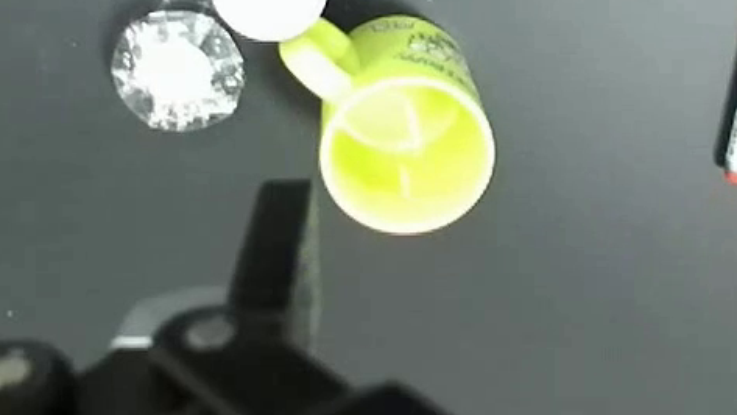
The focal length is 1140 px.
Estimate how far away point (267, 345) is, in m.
0.114
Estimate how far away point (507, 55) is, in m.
0.654
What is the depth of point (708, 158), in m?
0.692
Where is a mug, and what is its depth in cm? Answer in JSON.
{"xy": [405, 134], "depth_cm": 63.6}
